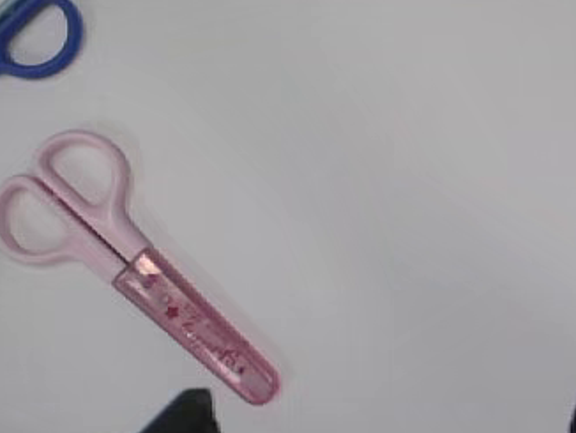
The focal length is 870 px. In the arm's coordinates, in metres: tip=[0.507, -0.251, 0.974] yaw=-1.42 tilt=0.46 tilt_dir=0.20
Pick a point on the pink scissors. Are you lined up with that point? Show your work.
Pink scissors: at (105, 239)
Where the gripper would land: (393, 315)
Error right in the picture ≈ -0.103 m
Error up in the picture ≈ 0.028 m
Picture right, in the arm's axes = (cos(yaw), sin(yaw)) = (cos(-1.42), sin(-1.42)) = (0.150, -0.989)
Picture up, in the arm's axes = (-sin(yaw), cos(yaw)) = (0.989, 0.150)
Move = error right × picture right + error up × picture up = -0.103 × (0.150, -0.989) + 0.028 × (0.989, 0.150) = (0.012, 0.106) m
Target = tip + move = (0.507, -0.251) + (0.012, 0.106) = (0.519, -0.145) m
Length of the move = √(0.012² + 0.106²) = 0.107 m
Lined up (within 0.02 m)? 0.107 ≥ 0.02, so no
